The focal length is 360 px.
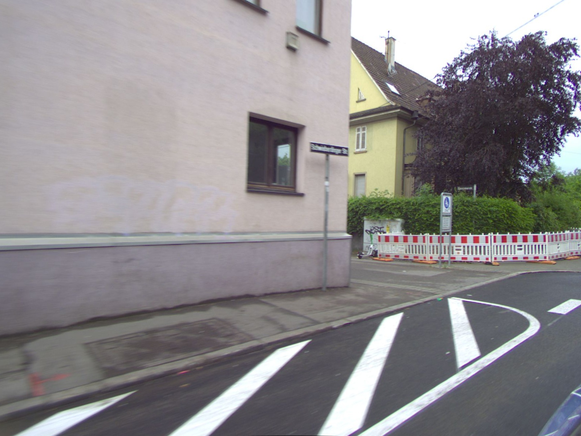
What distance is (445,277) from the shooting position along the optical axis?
379 inches

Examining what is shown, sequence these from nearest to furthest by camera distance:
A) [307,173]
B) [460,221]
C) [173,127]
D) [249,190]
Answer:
[173,127] → [249,190] → [307,173] → [460,221]

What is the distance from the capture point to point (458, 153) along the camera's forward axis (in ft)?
54.8

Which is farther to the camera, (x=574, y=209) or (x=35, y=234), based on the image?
(x=574, y=209)

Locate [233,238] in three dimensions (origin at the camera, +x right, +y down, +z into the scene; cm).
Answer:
(-97, 33, 613)

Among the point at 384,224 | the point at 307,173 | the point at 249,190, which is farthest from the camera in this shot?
the point at 384,224

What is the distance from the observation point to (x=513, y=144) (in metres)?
17.5

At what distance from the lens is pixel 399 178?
22039mm

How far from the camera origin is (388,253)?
48.1 feet

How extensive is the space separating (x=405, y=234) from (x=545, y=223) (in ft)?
28.4

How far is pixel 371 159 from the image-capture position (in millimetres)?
23203

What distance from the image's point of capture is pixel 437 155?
57.9ft

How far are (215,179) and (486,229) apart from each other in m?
13.3

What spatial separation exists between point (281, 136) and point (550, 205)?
18.3 m

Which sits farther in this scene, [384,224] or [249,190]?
[384,224]

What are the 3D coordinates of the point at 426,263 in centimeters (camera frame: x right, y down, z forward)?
(496, 158, 1306)

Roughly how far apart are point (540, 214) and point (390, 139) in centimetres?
886

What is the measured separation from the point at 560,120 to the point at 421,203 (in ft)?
29.9

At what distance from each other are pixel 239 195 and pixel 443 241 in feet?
31.9

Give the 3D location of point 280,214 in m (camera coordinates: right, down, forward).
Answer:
(-0.19, -0.07, 7.00)

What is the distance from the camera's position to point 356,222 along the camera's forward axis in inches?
719

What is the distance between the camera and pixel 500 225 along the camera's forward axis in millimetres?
15292

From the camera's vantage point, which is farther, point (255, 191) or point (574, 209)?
point (574, 209)
